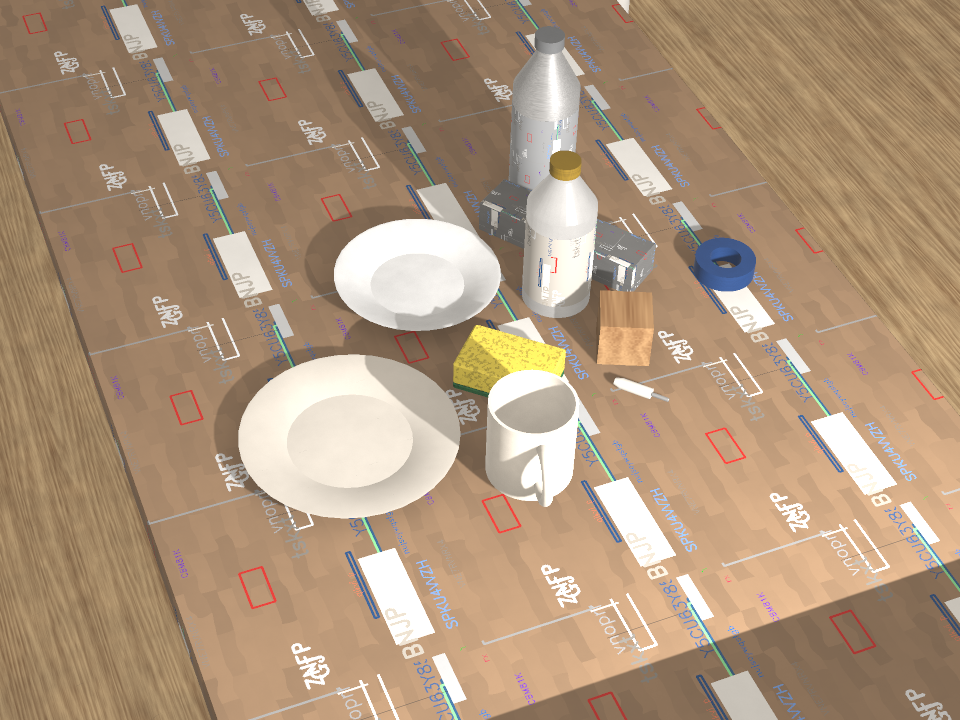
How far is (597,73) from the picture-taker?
198.9 cm

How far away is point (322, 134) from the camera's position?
6.214 ft

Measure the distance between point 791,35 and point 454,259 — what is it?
1770mm

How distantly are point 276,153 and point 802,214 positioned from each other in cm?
131.3

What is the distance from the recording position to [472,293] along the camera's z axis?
1701 millimetres

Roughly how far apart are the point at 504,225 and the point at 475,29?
389mm

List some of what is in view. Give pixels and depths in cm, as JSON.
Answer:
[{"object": "plug", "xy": [637, 389], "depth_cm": 161.2}, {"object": "bottle", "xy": [559, 240], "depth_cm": 162.0}]

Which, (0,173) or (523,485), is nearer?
(523,485)

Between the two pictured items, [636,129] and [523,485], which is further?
[636,129]

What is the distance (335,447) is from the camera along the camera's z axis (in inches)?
61.32

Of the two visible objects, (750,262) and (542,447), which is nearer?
(542,447)

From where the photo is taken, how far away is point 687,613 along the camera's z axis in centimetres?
143.9

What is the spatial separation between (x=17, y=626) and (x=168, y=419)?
2.706 feet

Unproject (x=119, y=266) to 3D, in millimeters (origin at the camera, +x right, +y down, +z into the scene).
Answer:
(-368, -96, 1731)

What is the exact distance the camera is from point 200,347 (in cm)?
165.1

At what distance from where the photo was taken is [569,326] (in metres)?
1.68

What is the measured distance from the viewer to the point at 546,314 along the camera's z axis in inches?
66.59

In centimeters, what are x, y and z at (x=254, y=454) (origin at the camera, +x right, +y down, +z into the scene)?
(-20.5, 8.6, 153.8)
